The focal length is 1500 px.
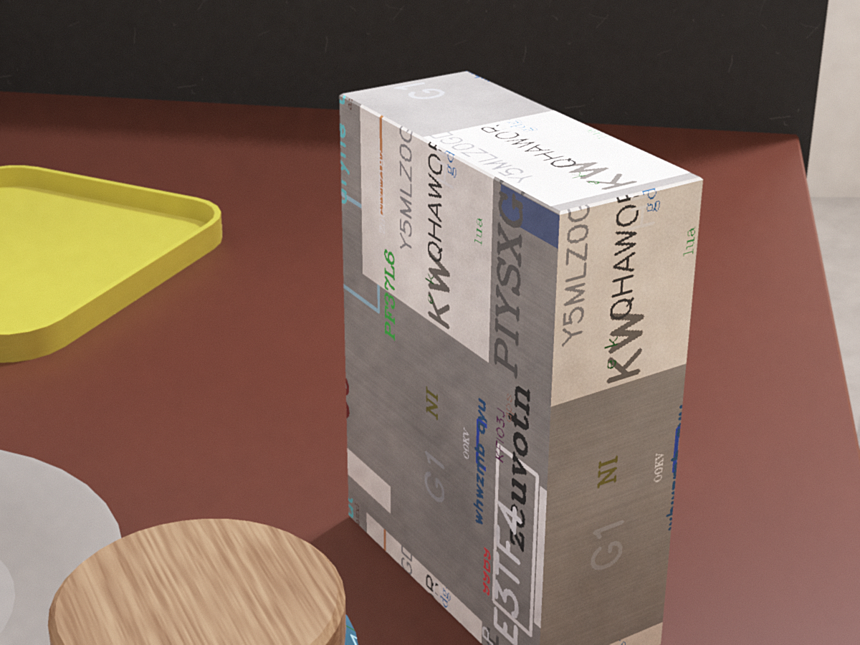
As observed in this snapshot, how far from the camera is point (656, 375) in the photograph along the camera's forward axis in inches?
21.05

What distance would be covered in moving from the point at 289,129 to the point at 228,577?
0.781 meters

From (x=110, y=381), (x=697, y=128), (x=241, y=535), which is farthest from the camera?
(x=697, y=128)

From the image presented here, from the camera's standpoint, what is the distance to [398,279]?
1.919 feet

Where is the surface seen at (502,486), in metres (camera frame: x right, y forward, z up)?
(0.026, 0.553, -0.060)

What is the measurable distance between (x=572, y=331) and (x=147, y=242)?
0.502 m

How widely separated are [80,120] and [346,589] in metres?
0.652

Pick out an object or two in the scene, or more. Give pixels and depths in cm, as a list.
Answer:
- box (514, 357): 52.4 cm

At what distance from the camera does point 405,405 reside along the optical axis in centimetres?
60.4

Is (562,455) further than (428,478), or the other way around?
(428,478)

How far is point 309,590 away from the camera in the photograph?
0.403 m

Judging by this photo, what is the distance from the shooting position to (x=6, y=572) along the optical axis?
0.632 meters

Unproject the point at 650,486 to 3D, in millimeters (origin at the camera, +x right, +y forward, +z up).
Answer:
(82, 556, -61)

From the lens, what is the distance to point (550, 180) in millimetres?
506

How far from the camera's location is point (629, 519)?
0.557 metres

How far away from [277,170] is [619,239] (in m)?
0.606

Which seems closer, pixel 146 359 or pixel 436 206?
pixel 436 206

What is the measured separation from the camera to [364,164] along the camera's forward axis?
58.6cm
